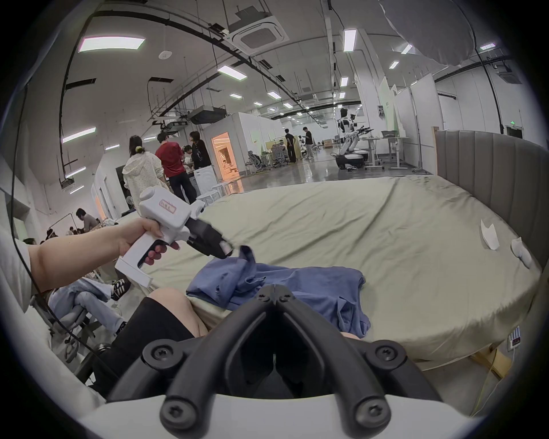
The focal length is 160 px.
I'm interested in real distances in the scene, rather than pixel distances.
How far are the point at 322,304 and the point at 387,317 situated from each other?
0.446 ft

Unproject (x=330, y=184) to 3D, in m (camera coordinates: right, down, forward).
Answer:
(0.394, -0.251, 1.096)

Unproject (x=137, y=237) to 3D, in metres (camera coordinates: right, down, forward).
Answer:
(-0.280, 0.037, 0.255)

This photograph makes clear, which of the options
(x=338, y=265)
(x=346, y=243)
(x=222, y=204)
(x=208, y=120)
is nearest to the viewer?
(x=338, y=265)

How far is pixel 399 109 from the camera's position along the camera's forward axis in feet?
7.906

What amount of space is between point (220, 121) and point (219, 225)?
8.037 meters

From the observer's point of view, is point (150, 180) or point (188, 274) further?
point (150, 180)

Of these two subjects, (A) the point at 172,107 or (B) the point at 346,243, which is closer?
(B) the point at 346,243

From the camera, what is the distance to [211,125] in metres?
6.996

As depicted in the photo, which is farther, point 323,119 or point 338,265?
point 323,119

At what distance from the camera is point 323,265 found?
39.8 cm

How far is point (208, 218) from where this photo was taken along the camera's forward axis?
1.018 metres

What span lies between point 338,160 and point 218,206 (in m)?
3.526

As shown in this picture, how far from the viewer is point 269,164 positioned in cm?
729.6

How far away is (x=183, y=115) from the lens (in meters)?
5.957

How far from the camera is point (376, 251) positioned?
0.382 meters

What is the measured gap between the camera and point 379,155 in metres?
4.589

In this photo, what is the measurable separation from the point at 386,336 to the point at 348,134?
13.817 feet

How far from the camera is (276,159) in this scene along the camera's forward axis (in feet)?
23.670

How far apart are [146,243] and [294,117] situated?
28.206 ft

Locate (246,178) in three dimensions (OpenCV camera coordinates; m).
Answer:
(-1.119, -1.676, 6.401)

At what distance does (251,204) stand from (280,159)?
665.3 cm

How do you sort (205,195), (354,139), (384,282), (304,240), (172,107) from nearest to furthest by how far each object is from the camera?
1. (384,282)
2. (304,240)
3. (205,195)
4. (354,139)
5. (172,107)
